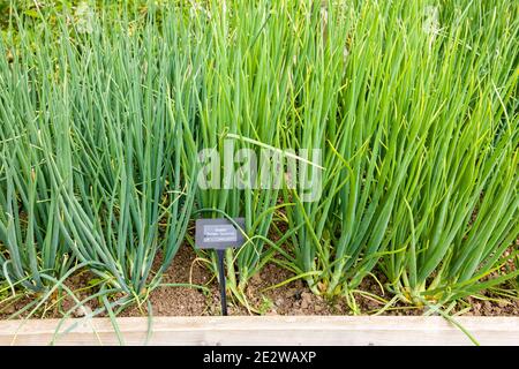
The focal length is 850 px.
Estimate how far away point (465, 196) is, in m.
1.544
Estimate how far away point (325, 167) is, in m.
1.550
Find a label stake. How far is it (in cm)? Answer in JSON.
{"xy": [219, 243], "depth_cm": 152.6}
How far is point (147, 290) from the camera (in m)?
1.636
